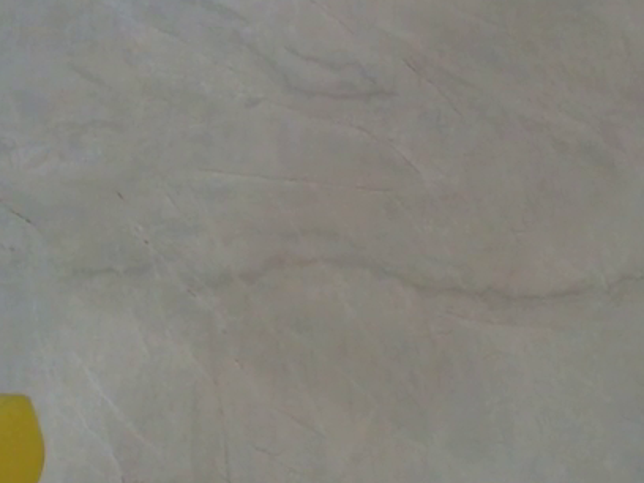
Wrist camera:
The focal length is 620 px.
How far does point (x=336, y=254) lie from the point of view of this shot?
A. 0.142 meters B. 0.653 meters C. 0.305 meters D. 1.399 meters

C. 0.305 meters

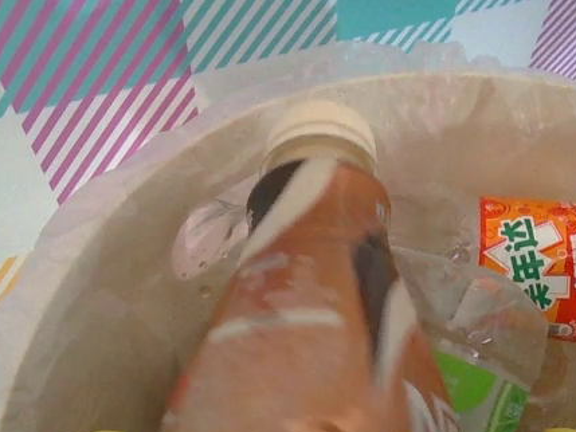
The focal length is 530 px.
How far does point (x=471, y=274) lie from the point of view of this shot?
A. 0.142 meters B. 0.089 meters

A. 0.142 meters

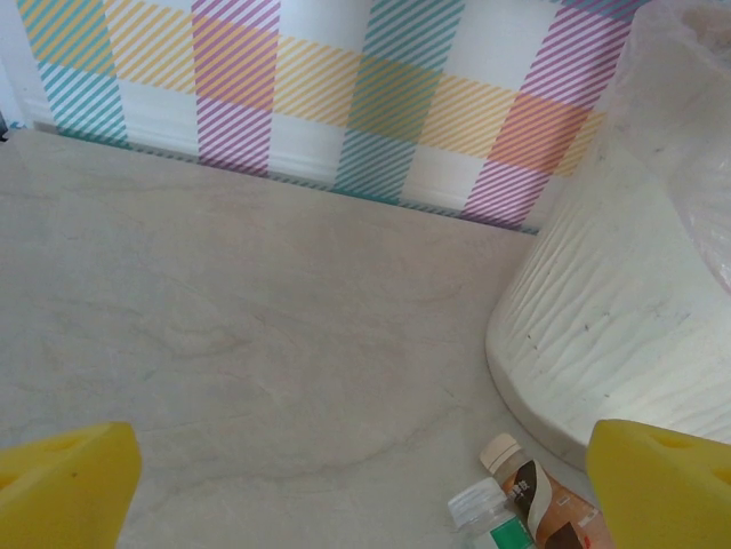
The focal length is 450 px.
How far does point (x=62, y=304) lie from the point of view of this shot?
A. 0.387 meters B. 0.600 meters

A. 0.387 meters

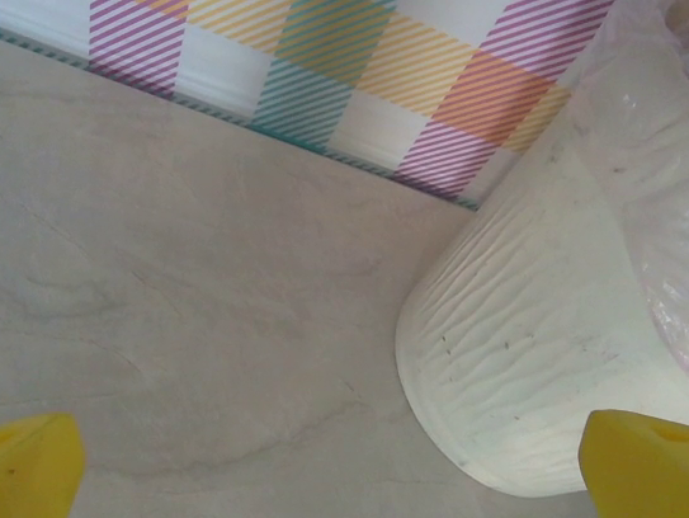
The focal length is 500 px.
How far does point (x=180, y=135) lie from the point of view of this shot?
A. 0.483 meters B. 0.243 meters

A. 0.483 meters

